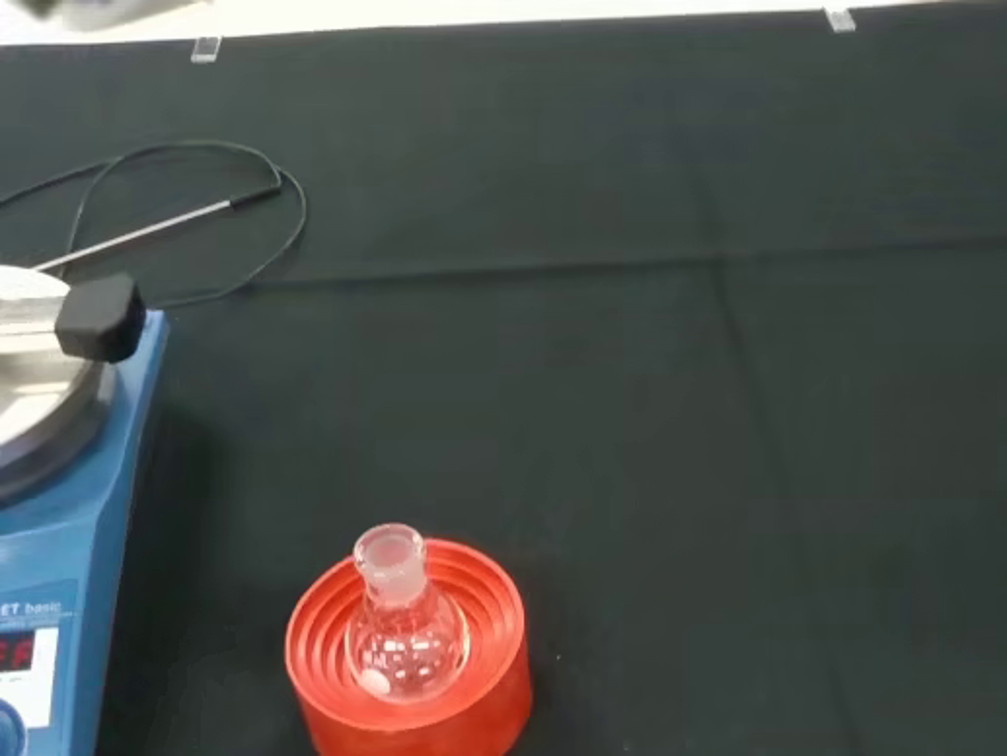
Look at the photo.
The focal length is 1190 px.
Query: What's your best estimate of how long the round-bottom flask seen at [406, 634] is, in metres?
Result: approx. 0.069 metres
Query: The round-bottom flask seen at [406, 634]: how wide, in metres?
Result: approx. 0.041 metres
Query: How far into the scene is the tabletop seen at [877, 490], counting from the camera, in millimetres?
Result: approx. 595 millimetres
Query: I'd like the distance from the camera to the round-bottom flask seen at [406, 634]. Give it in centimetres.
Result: approx. 45.9 centimetres
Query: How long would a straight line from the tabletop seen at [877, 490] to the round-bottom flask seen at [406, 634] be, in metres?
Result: approx. 0.256 metres
